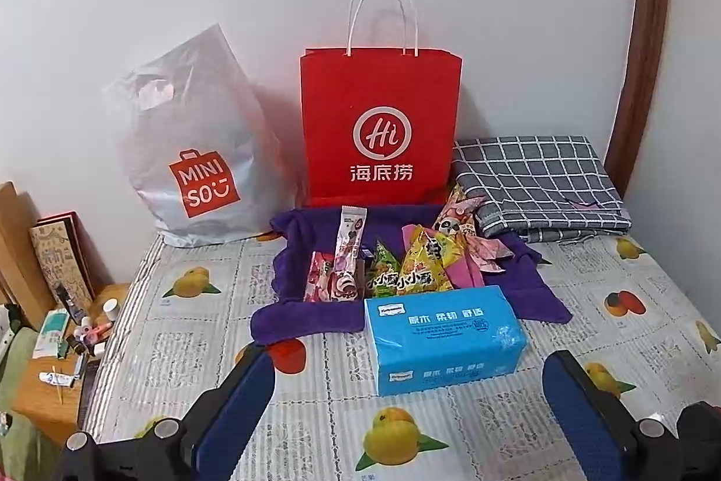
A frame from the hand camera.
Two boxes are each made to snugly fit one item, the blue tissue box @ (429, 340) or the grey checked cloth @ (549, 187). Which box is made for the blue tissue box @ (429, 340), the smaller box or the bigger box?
the smaller box
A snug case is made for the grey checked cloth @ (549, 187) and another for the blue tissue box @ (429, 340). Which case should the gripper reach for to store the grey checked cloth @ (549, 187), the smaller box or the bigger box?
the bigger box
